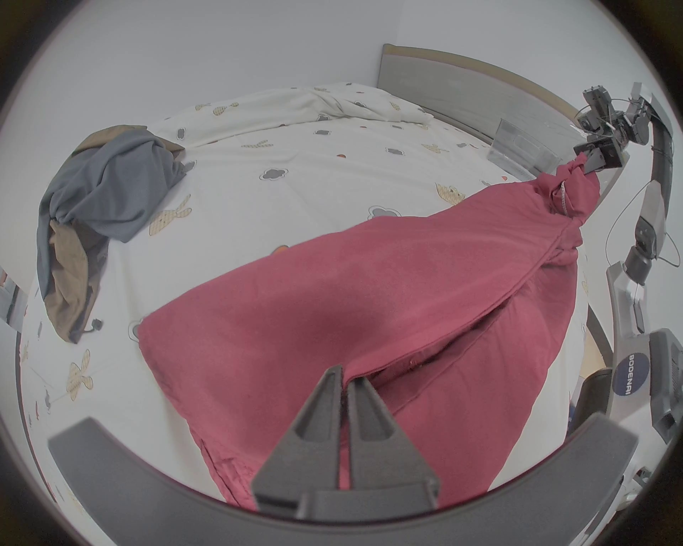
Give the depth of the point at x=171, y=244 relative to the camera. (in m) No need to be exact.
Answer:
0.18 meters
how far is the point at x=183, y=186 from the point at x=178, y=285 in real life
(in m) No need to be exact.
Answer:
0.23 meters
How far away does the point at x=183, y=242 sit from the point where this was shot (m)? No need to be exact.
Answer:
0.18 meters
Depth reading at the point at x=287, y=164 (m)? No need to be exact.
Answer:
0.29 meters
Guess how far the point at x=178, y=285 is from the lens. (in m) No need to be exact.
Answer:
0.15 meters
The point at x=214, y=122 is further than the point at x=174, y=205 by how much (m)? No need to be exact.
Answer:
0.15 meters
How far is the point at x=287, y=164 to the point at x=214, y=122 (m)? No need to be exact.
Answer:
0.38 meters
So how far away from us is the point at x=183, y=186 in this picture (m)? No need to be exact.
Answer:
0.25 meters
